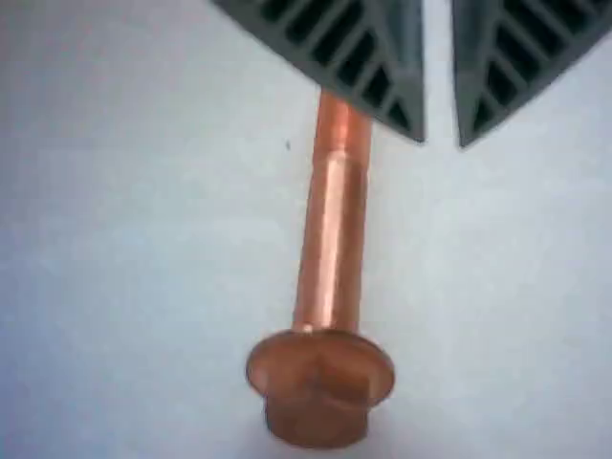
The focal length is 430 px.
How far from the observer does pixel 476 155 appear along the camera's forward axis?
0.150 metres

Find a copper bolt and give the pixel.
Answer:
(331, 287)

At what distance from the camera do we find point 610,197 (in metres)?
0.144
